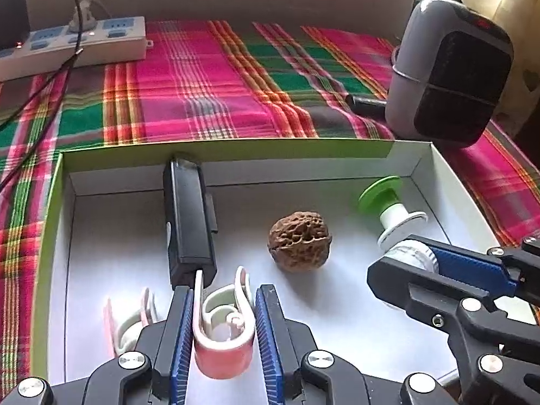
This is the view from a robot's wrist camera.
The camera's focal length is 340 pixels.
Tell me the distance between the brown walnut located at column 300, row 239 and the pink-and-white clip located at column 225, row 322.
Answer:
5.4cm
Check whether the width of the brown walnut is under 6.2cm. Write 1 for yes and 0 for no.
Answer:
1
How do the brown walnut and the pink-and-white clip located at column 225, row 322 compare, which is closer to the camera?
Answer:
the pink-and-white clip
